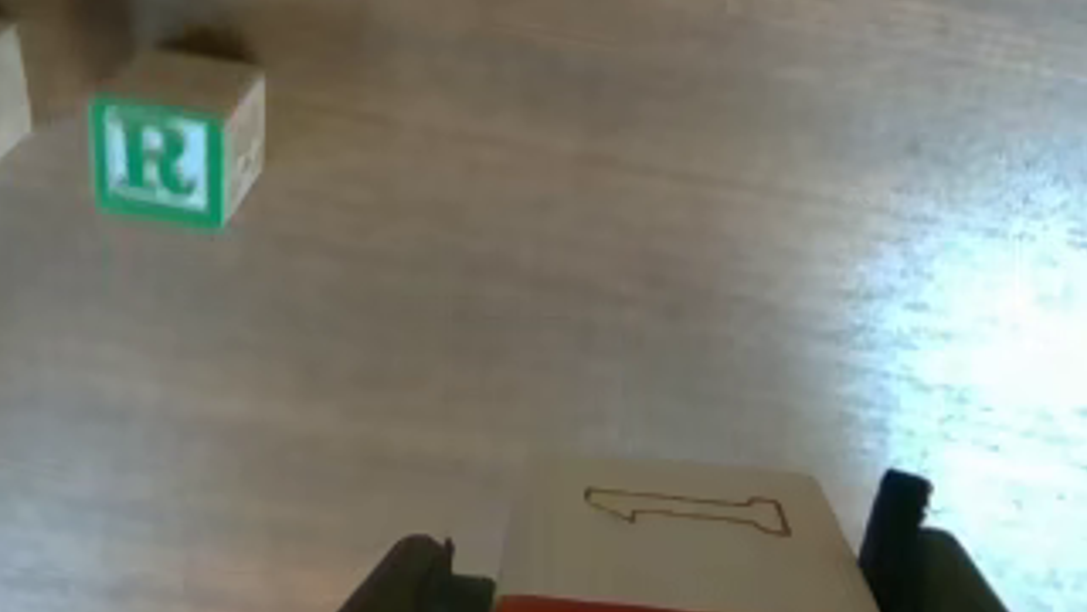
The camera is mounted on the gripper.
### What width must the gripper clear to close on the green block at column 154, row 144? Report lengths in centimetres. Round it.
Approx. 3 centimetres.

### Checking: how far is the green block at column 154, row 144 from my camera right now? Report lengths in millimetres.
Approx. 249 millimetres.

